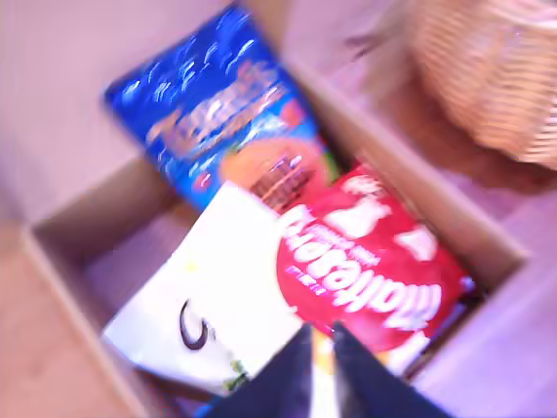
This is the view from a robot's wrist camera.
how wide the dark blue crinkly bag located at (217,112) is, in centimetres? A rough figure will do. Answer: Around 10 centimetres
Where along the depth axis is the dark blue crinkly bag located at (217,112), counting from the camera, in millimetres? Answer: Around 271 millimetres
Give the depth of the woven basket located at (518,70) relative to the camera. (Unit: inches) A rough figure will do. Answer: Around 10 inches
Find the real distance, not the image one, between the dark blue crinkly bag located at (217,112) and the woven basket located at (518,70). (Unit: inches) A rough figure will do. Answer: Around 7 inches
